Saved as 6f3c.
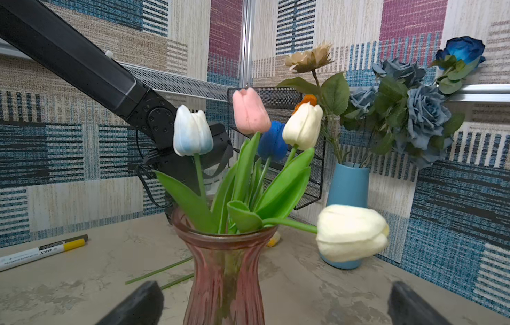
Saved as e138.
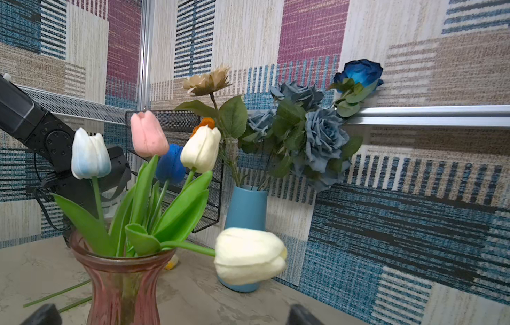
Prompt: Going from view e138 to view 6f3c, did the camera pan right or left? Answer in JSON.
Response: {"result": "left"}

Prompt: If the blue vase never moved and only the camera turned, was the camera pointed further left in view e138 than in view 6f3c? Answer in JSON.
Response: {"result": "no"}

